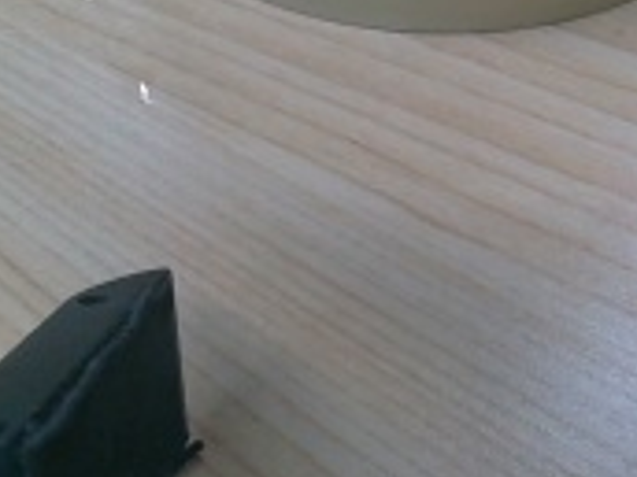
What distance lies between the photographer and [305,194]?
122 millimetres

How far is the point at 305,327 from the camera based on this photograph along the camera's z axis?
0.365 ft

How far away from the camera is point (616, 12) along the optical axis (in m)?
0.135

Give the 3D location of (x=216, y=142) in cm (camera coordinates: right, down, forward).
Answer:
(-1.5, -1.5, 12.9)

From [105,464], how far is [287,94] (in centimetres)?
7.7

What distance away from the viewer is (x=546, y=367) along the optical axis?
0.342 ft

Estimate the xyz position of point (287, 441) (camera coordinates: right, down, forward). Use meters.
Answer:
(-0.004, 0.026, 0.103)

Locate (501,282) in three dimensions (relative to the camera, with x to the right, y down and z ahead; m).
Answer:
(0.026, 0.006, 0.111)

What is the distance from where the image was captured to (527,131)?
124 millimetres

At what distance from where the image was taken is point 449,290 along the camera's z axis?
0.366 feet

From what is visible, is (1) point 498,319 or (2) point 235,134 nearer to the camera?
(1) point 498,319

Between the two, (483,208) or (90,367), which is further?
(483,208)

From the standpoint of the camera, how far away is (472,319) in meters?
0.109

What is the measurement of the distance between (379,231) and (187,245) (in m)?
0.028

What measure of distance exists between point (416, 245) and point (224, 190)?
30 mm

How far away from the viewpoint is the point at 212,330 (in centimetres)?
11.2

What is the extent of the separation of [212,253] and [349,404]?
0.031 metres

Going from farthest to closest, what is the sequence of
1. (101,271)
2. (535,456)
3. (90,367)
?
(101,271) > (535,456) > (90,367)

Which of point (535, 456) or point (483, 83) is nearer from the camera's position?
point (535, 456)

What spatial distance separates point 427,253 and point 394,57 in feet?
0.124

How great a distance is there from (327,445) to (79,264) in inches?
1.78

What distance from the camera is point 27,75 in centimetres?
13.9

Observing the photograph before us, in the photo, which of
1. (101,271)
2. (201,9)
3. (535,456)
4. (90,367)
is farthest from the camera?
(201,9)
